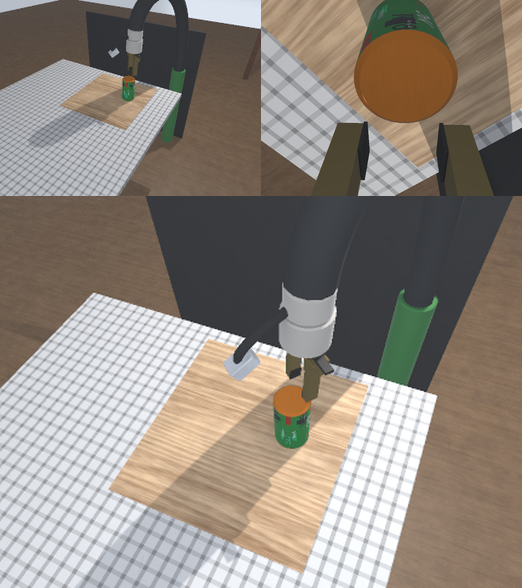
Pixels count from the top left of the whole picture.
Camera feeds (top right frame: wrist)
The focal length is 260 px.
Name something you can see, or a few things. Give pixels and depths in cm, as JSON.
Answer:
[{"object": "can", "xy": [404, 63], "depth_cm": 15.4}]

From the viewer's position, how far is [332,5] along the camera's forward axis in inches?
10.03

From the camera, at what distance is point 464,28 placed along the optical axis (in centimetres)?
26.4

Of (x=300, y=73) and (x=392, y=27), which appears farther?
(x=300, y=73)

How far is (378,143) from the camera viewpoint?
1.135 ft

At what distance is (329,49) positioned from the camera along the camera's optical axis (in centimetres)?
27.8

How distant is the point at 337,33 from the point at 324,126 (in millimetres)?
126

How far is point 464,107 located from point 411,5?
0.16 metres

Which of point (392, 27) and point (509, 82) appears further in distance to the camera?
point (509, 82)

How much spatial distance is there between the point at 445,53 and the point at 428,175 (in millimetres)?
266

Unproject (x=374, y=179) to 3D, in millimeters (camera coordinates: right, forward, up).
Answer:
(-26, 381, -119)

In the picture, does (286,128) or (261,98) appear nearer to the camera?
(261,98)

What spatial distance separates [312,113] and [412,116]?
0.609 feet

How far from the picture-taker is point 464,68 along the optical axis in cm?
28.7

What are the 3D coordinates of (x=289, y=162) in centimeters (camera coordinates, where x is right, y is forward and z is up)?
(-47.5, 121.1, -30.0)

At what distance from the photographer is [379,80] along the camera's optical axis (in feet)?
0.52

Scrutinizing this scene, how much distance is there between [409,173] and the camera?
0.37 meters

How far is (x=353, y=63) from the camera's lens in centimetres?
28.6
